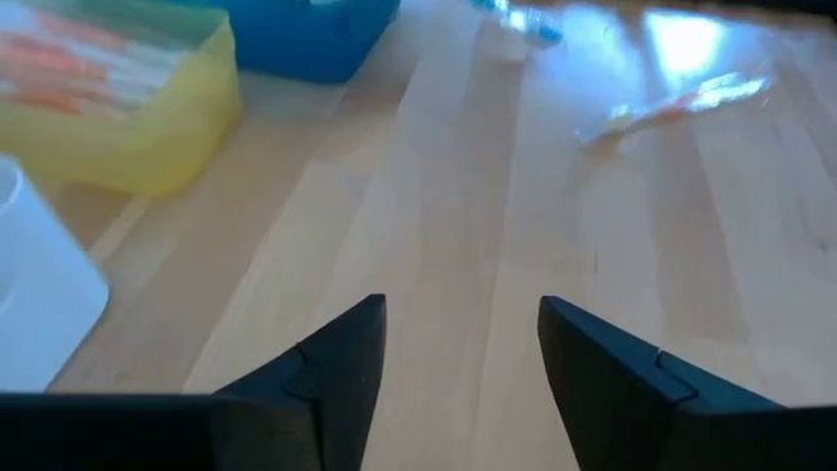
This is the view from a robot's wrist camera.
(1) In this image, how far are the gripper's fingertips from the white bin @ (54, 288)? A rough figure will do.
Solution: 19 cm.
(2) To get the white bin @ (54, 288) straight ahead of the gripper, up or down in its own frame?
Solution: Down.
